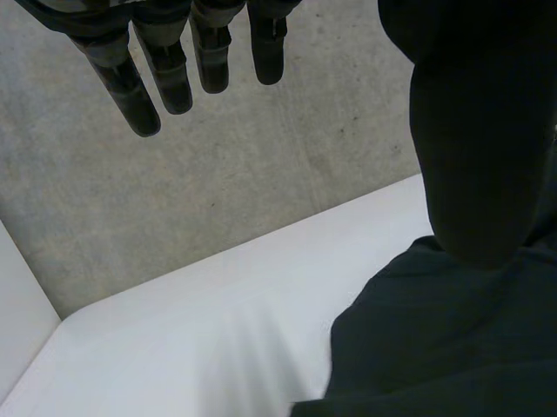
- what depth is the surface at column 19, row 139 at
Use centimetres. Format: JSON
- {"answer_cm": 59.1}
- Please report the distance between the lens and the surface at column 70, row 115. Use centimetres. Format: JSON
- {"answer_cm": 60.1}
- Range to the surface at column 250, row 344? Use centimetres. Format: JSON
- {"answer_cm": 43.0}
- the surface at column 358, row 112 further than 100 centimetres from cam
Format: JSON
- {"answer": false}
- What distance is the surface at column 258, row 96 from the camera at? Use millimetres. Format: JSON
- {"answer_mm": 670}
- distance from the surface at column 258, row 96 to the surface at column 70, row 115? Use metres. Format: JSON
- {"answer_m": 0.341}
